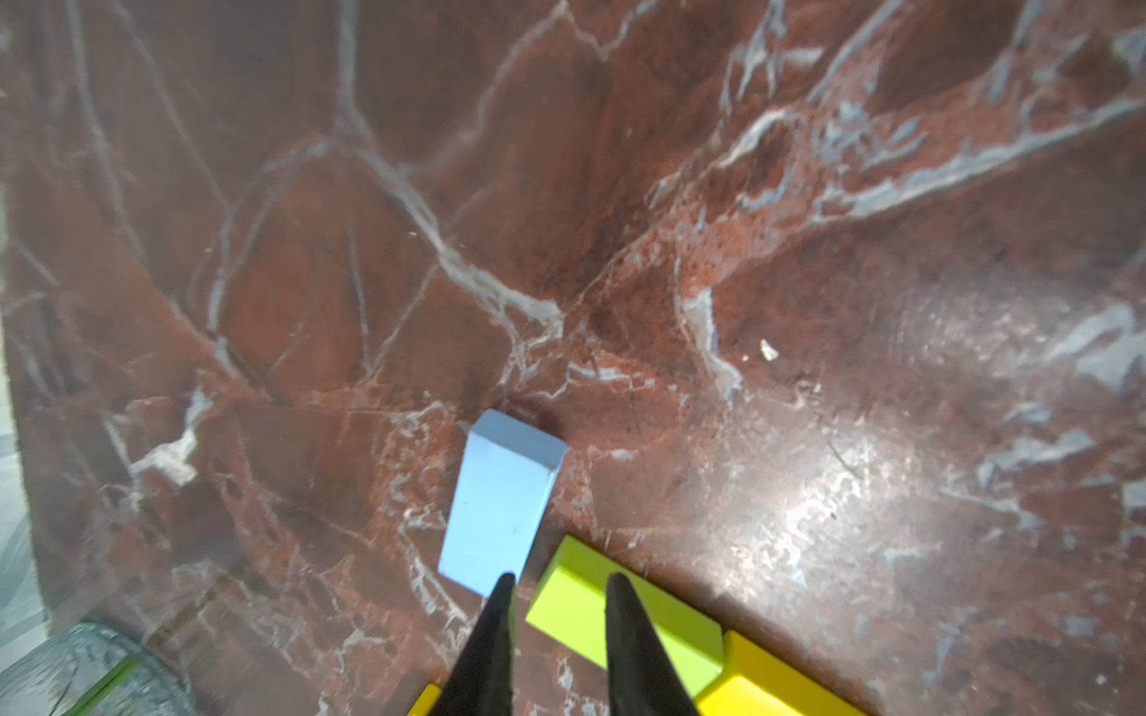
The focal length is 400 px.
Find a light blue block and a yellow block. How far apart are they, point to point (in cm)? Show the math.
Light blue block: pixel (511, 460), depth: about 12.1 cm
Yellow block: pixel (758, 687), depth: about 12.5 cm
Gap across the image: about 10.2 cm
Depth gap = 12.5 - 12.1 = 0.4 cm
Total distance = sqrt(gap across the image^2 + depth gap^2) = sqrt(10.2^2 + 0.4^2) = 10.2 cm
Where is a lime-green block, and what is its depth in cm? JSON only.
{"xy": [567, 613], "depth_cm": 13.5}
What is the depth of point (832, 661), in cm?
13.2
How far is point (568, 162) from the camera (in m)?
0.103
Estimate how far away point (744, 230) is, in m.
0.098
